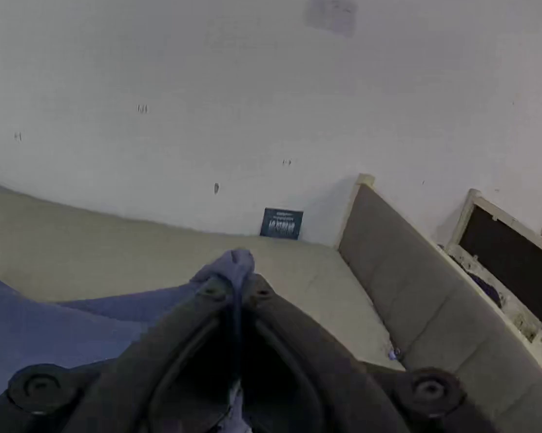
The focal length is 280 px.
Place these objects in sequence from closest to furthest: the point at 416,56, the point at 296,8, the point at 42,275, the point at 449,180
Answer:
1. the point at 42,275
2. the point at 296,8
3. the point at 416,56
4. the point at 449,180

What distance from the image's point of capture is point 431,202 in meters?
1.383

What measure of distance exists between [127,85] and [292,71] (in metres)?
0.647

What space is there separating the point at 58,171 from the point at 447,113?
6.163 ft

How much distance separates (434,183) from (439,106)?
0.402 metres

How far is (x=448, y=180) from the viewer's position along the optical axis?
1340 millimetres

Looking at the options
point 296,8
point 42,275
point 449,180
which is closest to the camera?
point 42,275

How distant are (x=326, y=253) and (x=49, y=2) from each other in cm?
160.3

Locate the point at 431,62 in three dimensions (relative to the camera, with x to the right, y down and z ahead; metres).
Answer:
(0.775, -0.662, 1.016)

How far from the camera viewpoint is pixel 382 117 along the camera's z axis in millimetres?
1107

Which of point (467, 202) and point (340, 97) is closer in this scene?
point (340, 97)

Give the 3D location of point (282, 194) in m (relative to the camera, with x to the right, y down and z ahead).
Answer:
(0.052, -0.095, 1.200)

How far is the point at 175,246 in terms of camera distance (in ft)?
3.344

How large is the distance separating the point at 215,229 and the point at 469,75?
58.79 inches

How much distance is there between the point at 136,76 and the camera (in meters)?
0.864

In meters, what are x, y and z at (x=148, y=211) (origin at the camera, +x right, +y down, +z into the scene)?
(-0.530, -0.005, 1.138)

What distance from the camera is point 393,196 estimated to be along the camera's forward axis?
130.9 centimetres

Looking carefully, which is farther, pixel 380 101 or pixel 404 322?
pixel 380 101

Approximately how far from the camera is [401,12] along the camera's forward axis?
88.9cm

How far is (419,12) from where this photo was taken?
0.897 metres

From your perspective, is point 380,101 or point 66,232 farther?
point 380,101

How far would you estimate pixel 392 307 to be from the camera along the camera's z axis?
794 millimetres

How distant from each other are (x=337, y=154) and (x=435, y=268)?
657 mm
